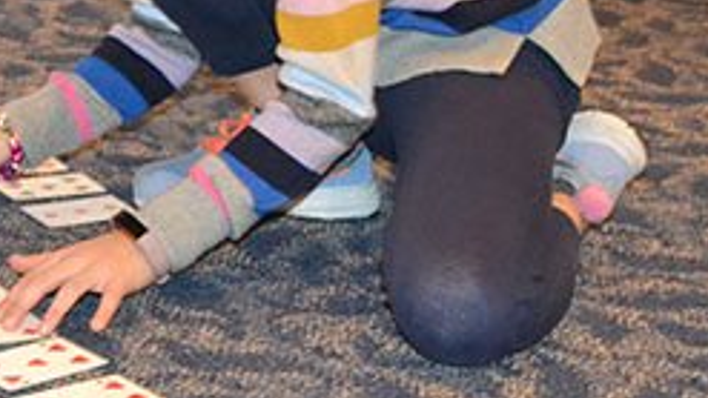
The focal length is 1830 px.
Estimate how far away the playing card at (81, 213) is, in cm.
164.6
